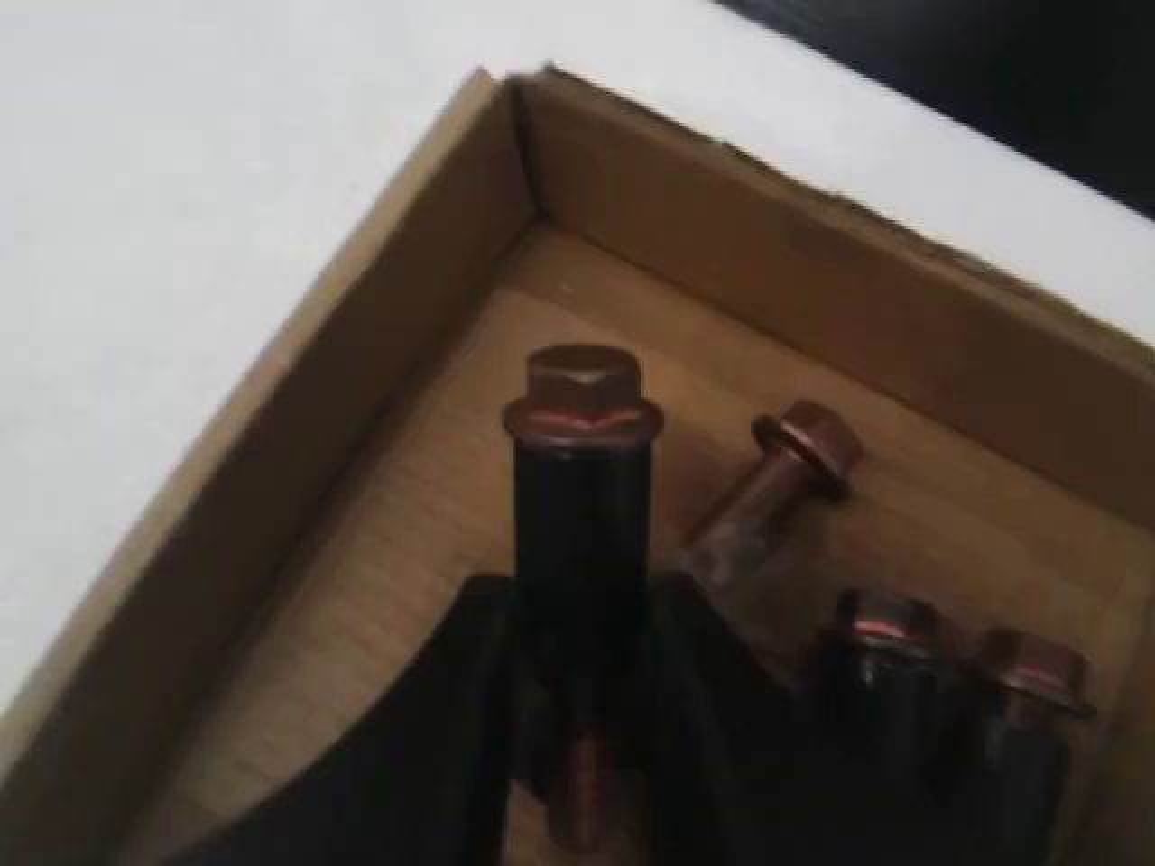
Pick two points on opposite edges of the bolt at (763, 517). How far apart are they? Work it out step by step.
Real span: about 3.7 cm
Opposite edges: (726, 583), (827, 408)
Span in the image = sqrt((827 - 726)^2 + (583 - 408)^2) = 202 px
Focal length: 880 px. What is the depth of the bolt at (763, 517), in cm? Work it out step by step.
Distance from the camera = focal length * real span / span in the image = 880 * 3.7 / 202 = 16.1 cm
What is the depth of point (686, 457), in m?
0.170
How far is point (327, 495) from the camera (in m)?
0.166
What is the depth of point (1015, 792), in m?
0.137
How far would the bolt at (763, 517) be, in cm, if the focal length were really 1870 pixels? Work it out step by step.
Distance from the camera = focal length * real span / span in the image = 1870 * 3.7 / 202 = 34.3 cm
